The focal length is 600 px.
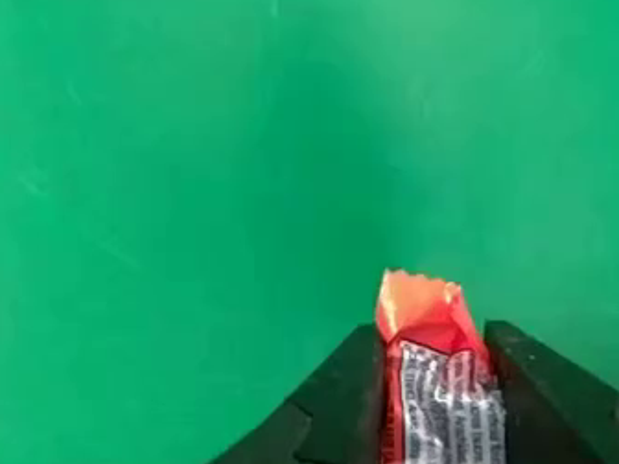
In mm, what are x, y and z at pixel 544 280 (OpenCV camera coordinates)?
(67, 14, 165)

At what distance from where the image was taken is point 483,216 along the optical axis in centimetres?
16.1

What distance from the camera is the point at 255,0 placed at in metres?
0.151

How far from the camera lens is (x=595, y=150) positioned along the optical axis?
6.20 inches

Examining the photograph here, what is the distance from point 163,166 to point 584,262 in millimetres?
119

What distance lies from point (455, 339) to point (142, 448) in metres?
0.115

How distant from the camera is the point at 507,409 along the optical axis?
3.35 inches

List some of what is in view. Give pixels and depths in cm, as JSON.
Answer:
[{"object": "orange-red candy", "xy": [435, 411], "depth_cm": 9.0}]

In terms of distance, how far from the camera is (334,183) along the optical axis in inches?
6.30

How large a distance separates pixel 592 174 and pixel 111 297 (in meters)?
0.136

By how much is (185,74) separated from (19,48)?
4.0 centimetres

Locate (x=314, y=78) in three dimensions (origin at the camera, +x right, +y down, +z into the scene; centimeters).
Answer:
(0.2, -3.9, 15.5)

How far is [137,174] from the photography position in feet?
0.526

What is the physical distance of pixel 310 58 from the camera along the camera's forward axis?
0.154m

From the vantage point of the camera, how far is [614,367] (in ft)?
0.559
